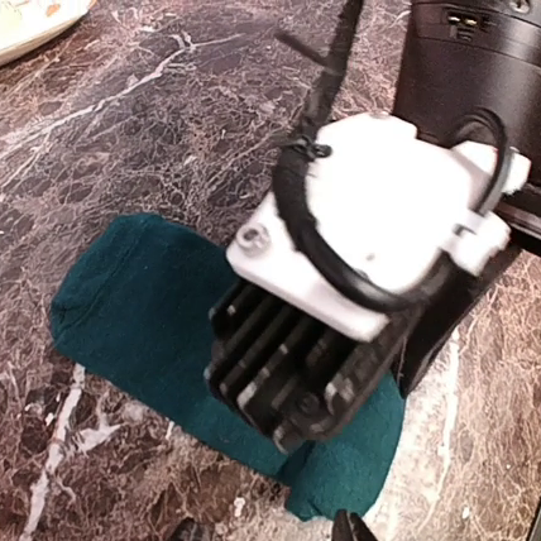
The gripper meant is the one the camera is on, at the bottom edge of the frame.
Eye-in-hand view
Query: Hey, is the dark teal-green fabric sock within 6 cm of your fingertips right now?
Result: No.
